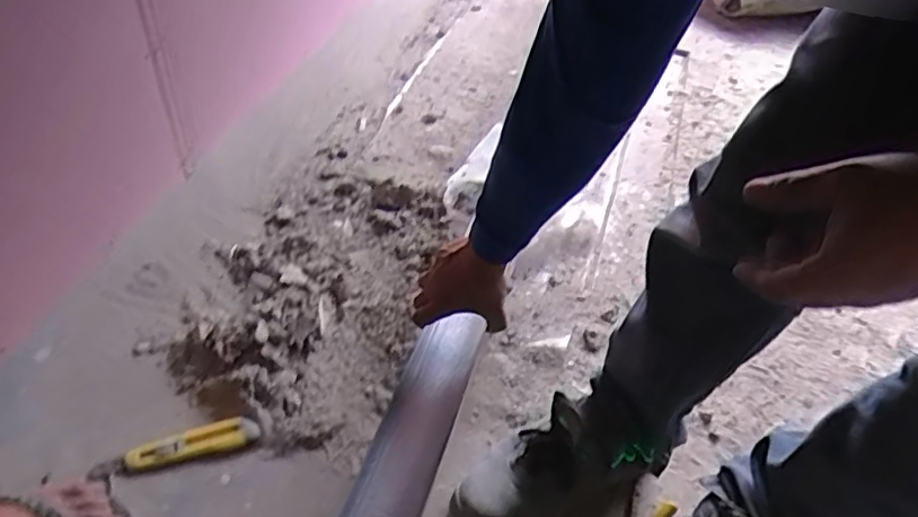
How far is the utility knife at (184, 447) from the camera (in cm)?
77.8
